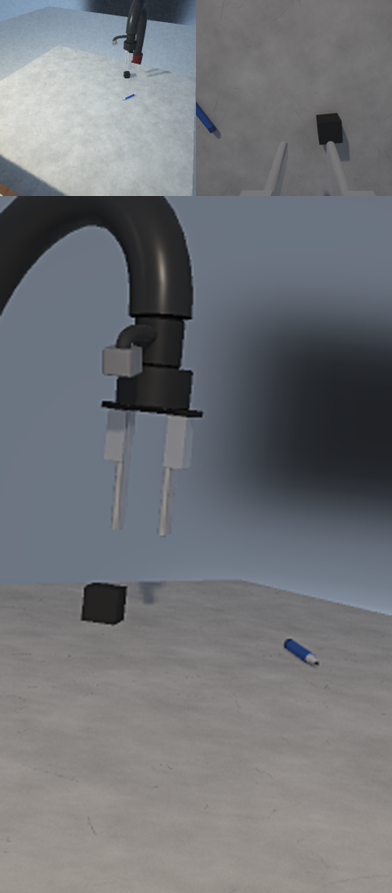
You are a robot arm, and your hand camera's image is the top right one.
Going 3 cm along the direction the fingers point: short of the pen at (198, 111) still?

Yes.

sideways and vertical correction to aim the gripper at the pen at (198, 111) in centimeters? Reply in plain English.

Shift it 17.0 cm to the left and 1.7 cm up.

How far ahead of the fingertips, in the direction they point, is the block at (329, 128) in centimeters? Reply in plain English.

Around 6.0 cm forward.

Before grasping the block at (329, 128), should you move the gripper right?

Yes.

